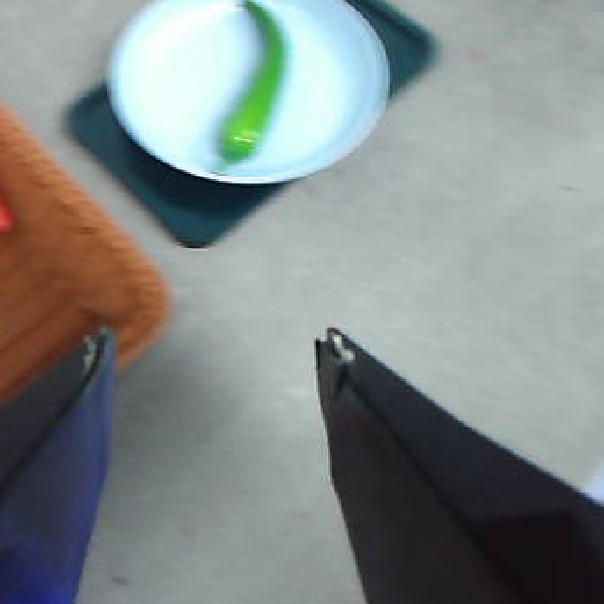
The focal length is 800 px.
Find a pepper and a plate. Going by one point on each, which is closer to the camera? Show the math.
Pepper: pixel (243, 132), depth ≈ 57.2 cm
Plate: pixel (188, 53), depth ≈ 63.7 cm
Compare the depths: 57.2 < 63.7
Closer: pepper
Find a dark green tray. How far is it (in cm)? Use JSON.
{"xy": [199, 211], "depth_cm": 56.0}
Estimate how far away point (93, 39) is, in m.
0.65
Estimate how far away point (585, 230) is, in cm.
55.2
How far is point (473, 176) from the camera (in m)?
0.58
